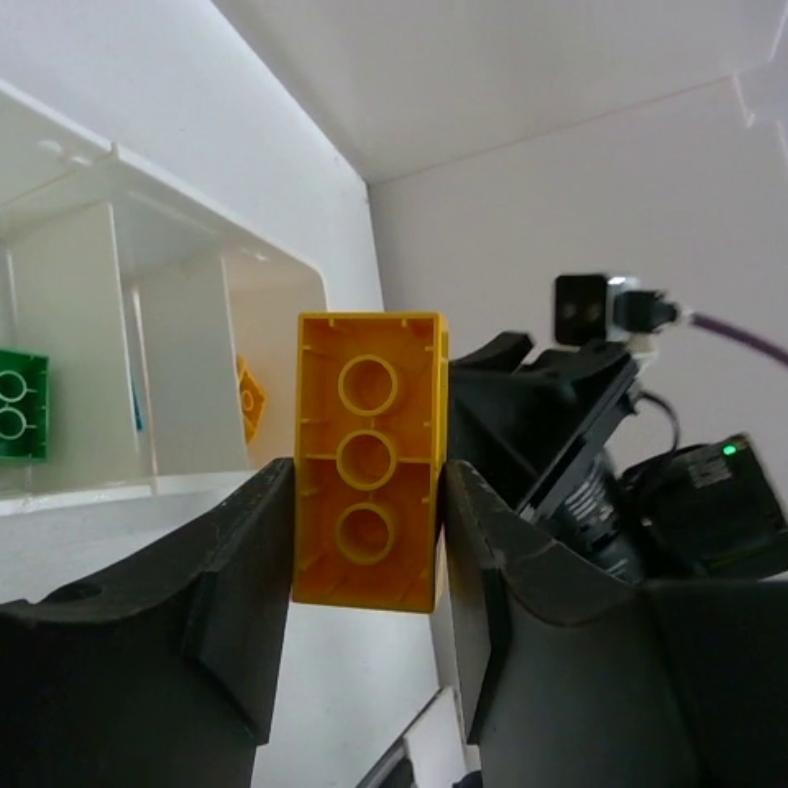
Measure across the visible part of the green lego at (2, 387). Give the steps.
Actual size ≈ 4.8 cm
Edge pixels: (2, 348), (2, 462)
Apparent size = 462 − 348 = 114 px
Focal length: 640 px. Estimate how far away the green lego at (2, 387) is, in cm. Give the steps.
Depth = focal length × actual size ÷ apparent size = 640 × 4.8 ÷ 114 = 26.9 cm
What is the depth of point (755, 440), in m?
0.77
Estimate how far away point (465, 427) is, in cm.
27.0
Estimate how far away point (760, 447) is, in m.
0.77
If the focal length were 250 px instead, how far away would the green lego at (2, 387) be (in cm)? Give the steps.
Depth = focal length × actual size ÷ apparent size = 250 × 4.8 ÷ 114 = 10.5 cm
